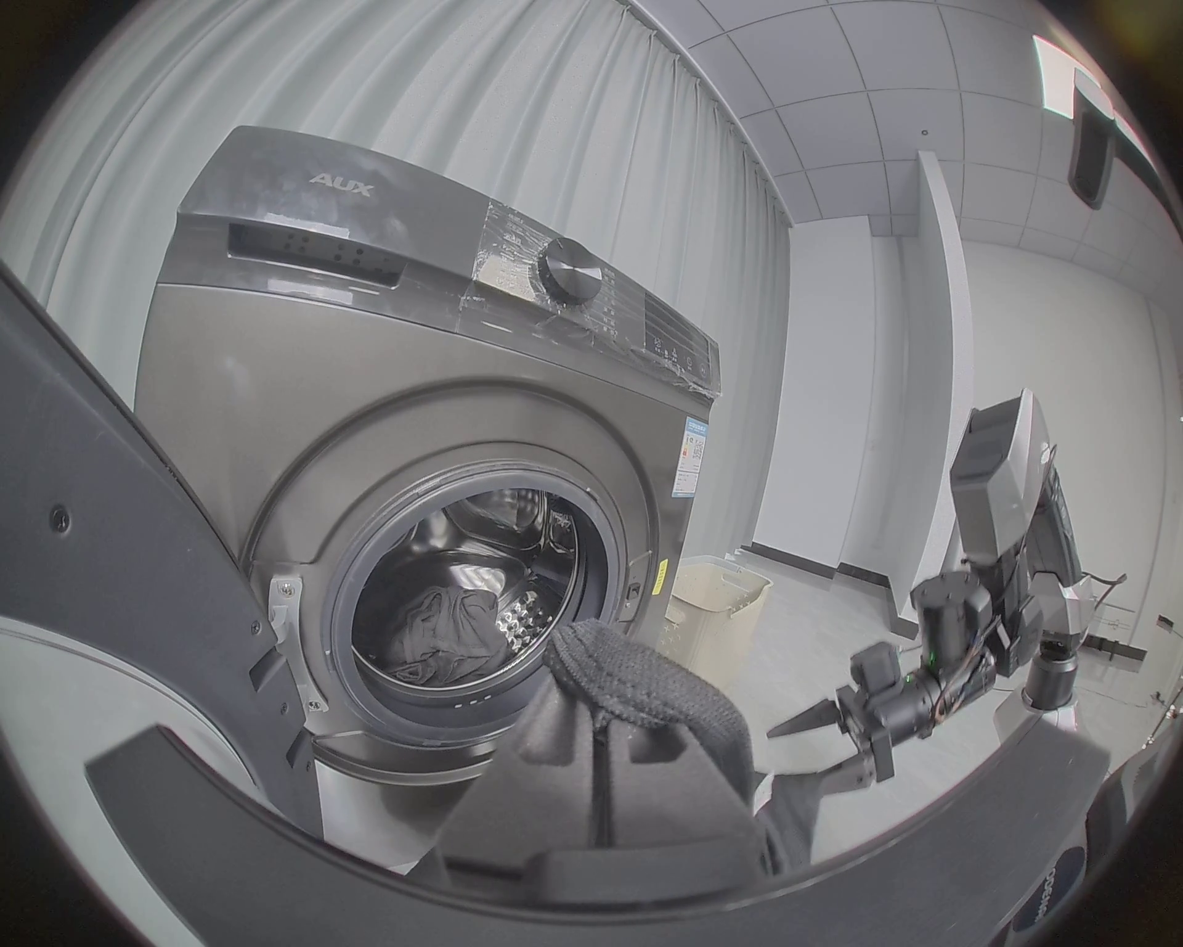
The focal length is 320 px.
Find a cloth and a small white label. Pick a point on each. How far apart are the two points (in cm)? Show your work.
Cloth: at (450, 639), depth ~ 41.7 cm
Small white label: at (696, 432), depth ~ 45.5 cm
Gap in the image plane ~ 47.5 cm
Depth gap = 45.5 - 41.7 = 3.8 cm
Total distance = sqrt(gap in the image plane**2 + depth gap**2) = sqrt(47.5**2 + 3.8**2) = 47.7 cm
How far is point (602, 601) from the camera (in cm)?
40.2
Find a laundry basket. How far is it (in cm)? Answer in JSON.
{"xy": [716, 600], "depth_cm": 101.1}
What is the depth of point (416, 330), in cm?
19.4
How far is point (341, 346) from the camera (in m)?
0.166
